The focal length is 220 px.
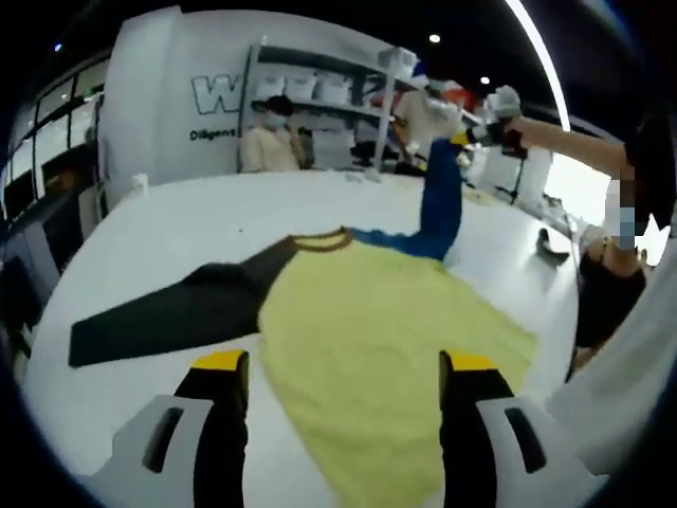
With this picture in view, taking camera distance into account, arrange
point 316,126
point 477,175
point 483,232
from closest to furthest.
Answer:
point 483,232 < point 316,126 < point 477,175

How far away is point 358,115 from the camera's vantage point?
264.9cm

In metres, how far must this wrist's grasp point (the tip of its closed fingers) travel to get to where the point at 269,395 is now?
0.119

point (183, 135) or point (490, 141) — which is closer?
point (490, 141)

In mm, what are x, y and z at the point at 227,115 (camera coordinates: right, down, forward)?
(-1286, -1530, 1907)

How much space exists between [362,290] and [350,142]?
2.351 m

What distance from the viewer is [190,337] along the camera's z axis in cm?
20.6

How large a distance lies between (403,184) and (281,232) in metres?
0.833

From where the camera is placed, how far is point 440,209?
0.440m

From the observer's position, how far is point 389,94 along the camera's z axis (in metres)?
2.050

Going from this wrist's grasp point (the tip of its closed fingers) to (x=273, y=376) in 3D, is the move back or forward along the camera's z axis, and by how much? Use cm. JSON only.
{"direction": "forward", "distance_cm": 6.8}

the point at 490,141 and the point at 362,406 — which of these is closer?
the point at 362,406

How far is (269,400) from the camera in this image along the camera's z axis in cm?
17.0

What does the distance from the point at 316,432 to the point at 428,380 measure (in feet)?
0.435

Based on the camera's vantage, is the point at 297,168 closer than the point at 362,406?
No

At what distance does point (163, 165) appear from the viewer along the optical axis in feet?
5.575

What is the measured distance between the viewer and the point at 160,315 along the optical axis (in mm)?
215

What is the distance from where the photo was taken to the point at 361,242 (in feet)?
1.488

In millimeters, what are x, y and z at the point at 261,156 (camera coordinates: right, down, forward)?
(-563, -671, 1369)

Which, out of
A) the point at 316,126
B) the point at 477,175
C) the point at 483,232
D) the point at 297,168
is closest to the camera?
the point at 483,232

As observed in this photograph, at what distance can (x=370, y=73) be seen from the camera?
205.9 cm

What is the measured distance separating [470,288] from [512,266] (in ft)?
0.841

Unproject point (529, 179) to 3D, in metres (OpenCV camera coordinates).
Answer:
(3.932, -1.580, 3.359)

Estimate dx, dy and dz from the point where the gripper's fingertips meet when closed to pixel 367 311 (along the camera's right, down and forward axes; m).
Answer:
(0.034, 0.026, 0.169)

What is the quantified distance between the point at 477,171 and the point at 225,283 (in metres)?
5.114

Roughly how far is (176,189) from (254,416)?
83.5 centimetres

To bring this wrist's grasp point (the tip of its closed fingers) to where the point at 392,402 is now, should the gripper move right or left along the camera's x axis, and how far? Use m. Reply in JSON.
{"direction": "right", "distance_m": 0.051}
